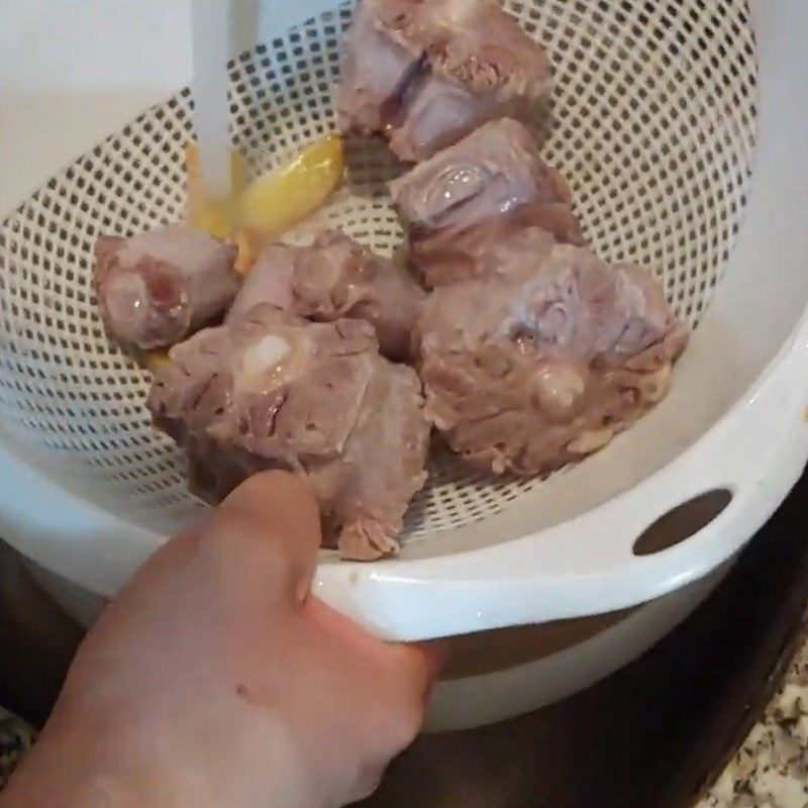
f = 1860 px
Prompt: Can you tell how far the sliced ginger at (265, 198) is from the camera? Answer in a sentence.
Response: The photo places the sliced ginger at (265, 198) at a depth of 60.7 cm.

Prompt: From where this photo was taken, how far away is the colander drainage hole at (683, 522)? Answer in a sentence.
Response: The colander drainage hole at (683, 522) lies at roughly 46.8 cm from the camera.

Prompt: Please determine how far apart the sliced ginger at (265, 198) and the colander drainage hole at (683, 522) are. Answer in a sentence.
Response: The direct distance between the sliced ginger at (265, 198) and the colander drainage hole at (683, 522) works out to 20.5 cm.

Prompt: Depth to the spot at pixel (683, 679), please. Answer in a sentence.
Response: In camera coordinates, the spot at pixel (683, 679) has a depth of 59.7 cm.

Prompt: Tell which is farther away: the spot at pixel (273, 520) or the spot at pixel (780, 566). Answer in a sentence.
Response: Of the spot at pixel (273, 520) and the spot at pixel (780, 566), the one with the larger depth is the spot at pixel (780, 566).

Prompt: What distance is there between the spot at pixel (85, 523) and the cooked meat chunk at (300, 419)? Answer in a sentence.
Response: distance from the spot at pixel (85, 523) to the cooked meat chunk at (300, 419) is roughly 7.0 cm

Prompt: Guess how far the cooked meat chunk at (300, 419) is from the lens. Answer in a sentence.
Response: Relative to the camera, the cooked meat chunk at (300, 419) sits at a depth of 50.1 cm.

